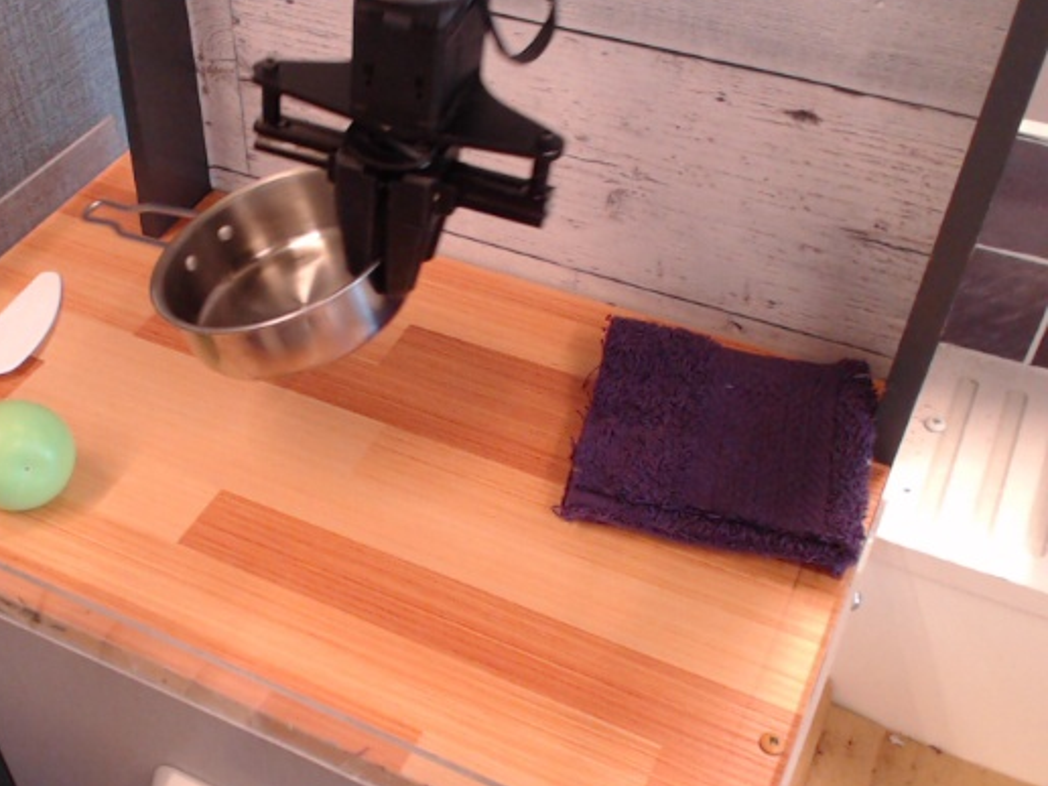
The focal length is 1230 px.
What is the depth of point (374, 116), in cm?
38.1
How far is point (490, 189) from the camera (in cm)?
39.2
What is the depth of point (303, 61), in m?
0.40
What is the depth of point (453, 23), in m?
0.36
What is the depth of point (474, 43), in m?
0.39
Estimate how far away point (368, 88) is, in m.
0.38
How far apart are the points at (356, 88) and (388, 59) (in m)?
0.02
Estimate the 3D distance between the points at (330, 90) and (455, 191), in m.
0.05
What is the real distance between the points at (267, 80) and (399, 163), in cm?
4.9
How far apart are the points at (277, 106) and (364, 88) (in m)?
0.04
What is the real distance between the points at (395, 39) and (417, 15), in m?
0.02
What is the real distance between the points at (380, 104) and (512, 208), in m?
0.05
